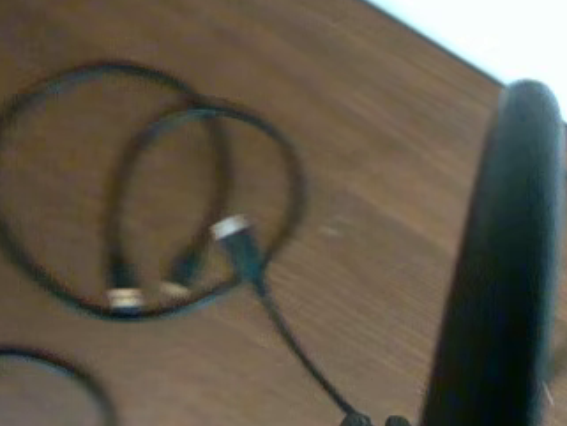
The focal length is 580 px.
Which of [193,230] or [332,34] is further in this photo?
[332,34]

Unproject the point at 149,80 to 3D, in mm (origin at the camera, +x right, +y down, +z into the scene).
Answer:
(-97, -98, 457)

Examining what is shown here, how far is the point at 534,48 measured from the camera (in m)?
0.41

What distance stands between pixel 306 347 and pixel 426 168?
0.548 ft

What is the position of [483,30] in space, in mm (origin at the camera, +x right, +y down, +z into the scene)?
(154, -141, 431)

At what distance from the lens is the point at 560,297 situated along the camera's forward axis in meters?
0.42

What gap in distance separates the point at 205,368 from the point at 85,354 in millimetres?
79

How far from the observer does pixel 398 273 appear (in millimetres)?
426

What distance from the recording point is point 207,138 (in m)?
0.45

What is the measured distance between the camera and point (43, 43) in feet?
1.51

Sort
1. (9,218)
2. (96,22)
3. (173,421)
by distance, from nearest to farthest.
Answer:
1. (173,421)
2. (9,218)
3. (96,22)

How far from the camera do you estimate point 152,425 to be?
39.9cm

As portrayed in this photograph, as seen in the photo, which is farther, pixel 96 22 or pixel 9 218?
pixel 96 22

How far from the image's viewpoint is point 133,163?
442 millimetres

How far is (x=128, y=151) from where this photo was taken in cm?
44.4

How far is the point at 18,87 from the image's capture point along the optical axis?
1.486 feet

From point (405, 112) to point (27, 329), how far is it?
1.029 ft

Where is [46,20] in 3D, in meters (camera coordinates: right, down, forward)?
(-0.171, -0.141, 0.466)

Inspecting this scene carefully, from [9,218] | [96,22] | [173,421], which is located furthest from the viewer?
[96,22]

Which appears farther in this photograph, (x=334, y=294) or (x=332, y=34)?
(x=332, y=34)

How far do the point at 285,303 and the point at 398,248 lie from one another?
0.09m

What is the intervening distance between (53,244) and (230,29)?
20.7 centimetres

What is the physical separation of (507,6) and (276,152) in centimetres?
19.9
